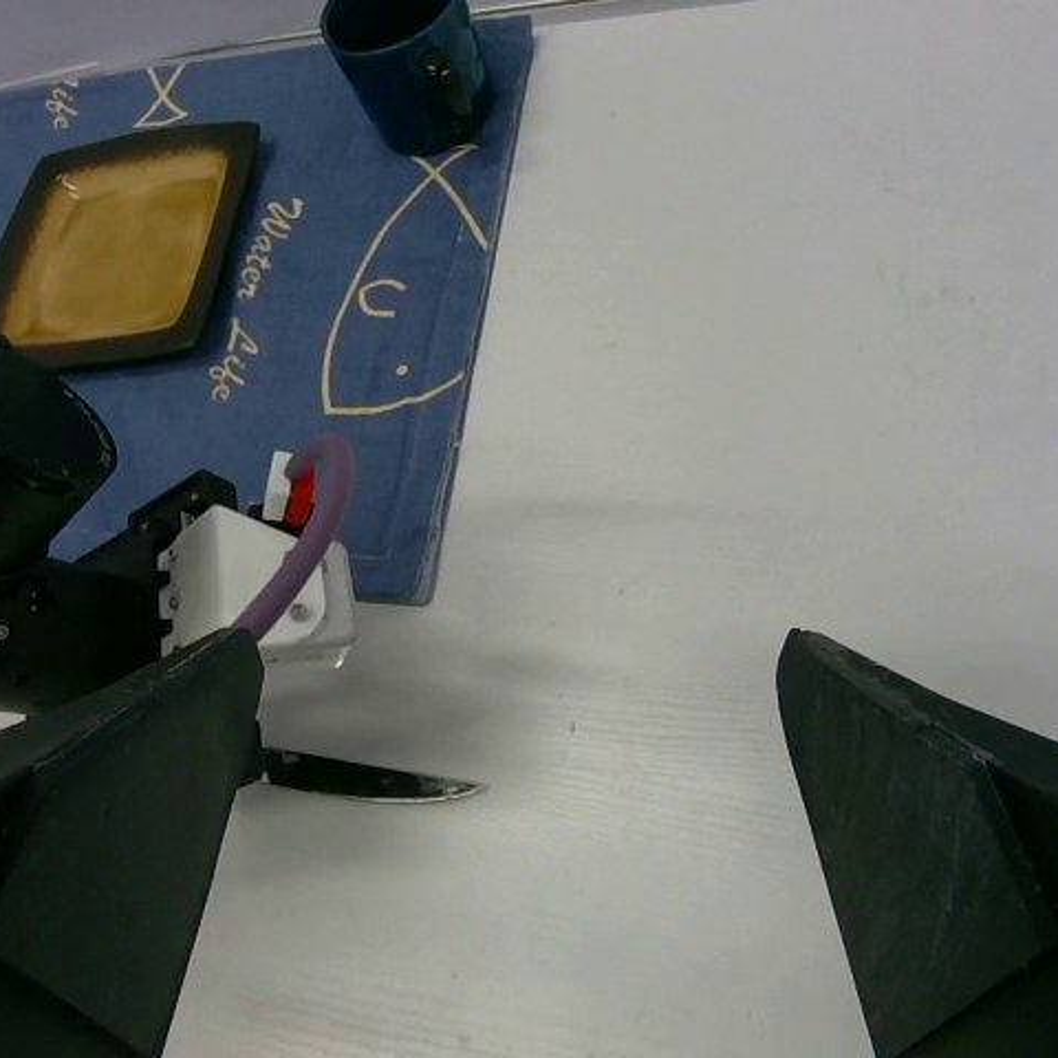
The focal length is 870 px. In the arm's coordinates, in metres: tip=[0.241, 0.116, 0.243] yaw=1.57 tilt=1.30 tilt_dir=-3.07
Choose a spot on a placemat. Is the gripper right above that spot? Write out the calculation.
Placemat: pixel (351, 340)
Spot straight below the gripper: (678, 810)
Error right in the picture ≈ -0.169 m
Error up in the picture ≈ 0.270 m
Picture right, in the arm's axes = (cos(yaw), sin(yaw)) = (cos(1.57), sin(1.57)) = (0.001, 1.000)
Picture up, in the arm's axes = (-sin(yaw), cos(yaw)) = (-1.000, 0.001)
Move = error right · picture right + error up · picture up = -0.169 · (0.001, 1.000) + 0.270 · (-1.000, 0.001) = (-0.270, -0.169) m
New position = tip + move = (0.241, 0.116) + (-0.270, -0.169) = (-0.029, -0.053) m
Length of the move = √((-0.270)² + (-0.169)²) = 0.319 m
Lined up (within 0.02 m)? 0.319 ≥ 0.02, so no
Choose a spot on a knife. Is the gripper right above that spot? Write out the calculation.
Knife: pixel (292, 770)
Spot straight below the gripper: (678, 810)
Error right in the picture ≈ -0.182 m
Error up in the picture ≈ 0.024 m
Picture right, in the arm's axes = (cos(yaw), sin(yaw)) = (cos(1.57), sin(1.57)) = (0.001, 1.000)
Picture up, in the arm's axes = (-sin(yaw), cos(yaw)) = (-1.000, 0.001)
Move = error right · picture right + error up · picture up = -0.182 · (0.001, 1.000) + 0.024 · (-1.000, 0.001) = (-0.024, -0.182) m
New position = tip + move = (0.241, 0.116) + (-0.024, -0.182) = (0.217, -0.066) m
Length of the move = √((-0.024)² + (-0.182)²) = 0.184 m
Lined up (within 0.02 m)? 0.184 ≥ 0.02, so no
